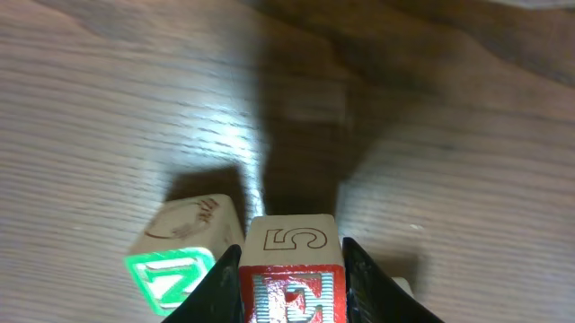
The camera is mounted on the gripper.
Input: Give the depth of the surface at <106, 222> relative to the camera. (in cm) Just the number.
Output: 12
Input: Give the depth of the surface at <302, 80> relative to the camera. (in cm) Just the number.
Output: 10
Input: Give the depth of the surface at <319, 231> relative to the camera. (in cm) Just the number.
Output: 9
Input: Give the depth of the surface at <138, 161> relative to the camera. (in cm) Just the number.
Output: 11
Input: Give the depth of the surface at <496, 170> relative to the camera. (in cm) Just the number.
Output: 11
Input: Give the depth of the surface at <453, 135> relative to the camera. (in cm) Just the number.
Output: 10
